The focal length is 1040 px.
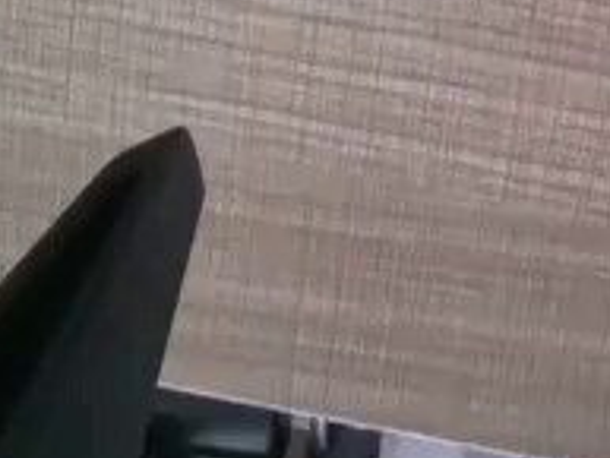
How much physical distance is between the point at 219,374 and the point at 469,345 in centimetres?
5.9

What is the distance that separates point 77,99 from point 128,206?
13.7 centimetres

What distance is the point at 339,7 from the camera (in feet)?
0.729

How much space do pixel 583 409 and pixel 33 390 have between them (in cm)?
16.8

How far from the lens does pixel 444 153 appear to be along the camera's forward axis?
0.224 metres

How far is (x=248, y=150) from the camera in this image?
23.5cm

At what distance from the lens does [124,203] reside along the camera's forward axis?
111mm

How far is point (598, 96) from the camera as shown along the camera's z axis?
0.699 feet

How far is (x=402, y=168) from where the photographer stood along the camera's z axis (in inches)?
8.93

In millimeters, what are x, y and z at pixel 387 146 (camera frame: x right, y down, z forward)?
(19, -18, 226)

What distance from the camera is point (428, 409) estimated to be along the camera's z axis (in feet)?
0.786

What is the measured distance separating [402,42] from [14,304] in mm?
139

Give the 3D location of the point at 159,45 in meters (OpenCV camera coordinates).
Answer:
(-0.030, -0.040, 0.234)

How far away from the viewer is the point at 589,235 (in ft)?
0.724

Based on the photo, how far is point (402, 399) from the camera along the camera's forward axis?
0.240m

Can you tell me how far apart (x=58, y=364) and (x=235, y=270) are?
15.0 cm

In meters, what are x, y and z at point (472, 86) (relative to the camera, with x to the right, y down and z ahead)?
(0.036, -0.031, 0.219)

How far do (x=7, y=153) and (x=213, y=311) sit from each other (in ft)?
0.189
